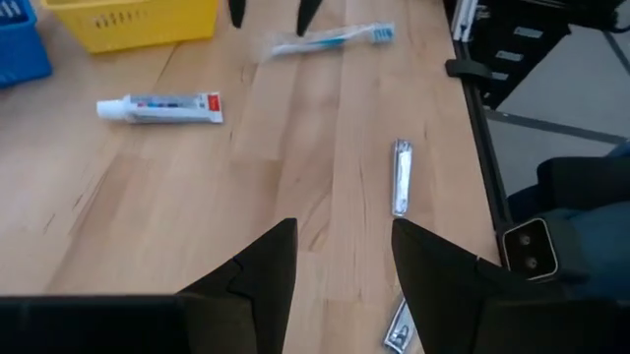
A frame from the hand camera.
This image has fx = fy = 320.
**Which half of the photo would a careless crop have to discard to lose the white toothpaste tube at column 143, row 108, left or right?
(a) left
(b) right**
(a) left

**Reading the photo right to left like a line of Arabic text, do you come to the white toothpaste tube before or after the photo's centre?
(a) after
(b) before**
(a) after

